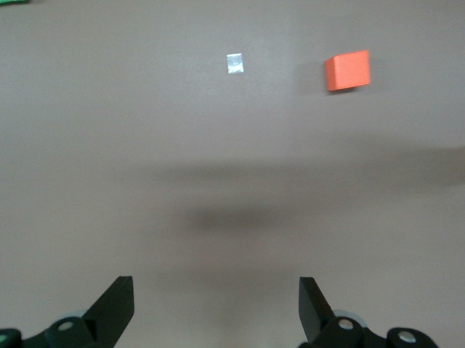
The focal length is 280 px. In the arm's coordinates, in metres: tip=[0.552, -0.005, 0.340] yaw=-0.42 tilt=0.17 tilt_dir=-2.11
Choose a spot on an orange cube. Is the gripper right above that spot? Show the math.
Orange cube: at (347, 71)
Spot straight below the gripper: (232, 163)
Offset right in the image: about 0.175 m
Offset up in the image: about 0.147 m
Image right, in the arm's axes = (cos(yaw), sin(yaw)) = (cos(-0.42), sin(-0.42)) = (0.913, -0.408)
Image up, in the arm's axes = (-sin(yaw), cos(yaw)) = (0.408, 0.913)
Move = offset right * image right + offset up * image up = 0.175 * (0.913, -0.408) + 0.147 * (0.408, 0.913) = (0.220, 0.063) m
Target = tip + move = (0.552, -0.005) + (0.220, 0.063) = (0.772, 0.058) m
Length of the move = sqrt(0.220^2 + 0.063^2) = 0.229 m
Lined up (within 0.02 m)? 0.229 >= 0.02, so no
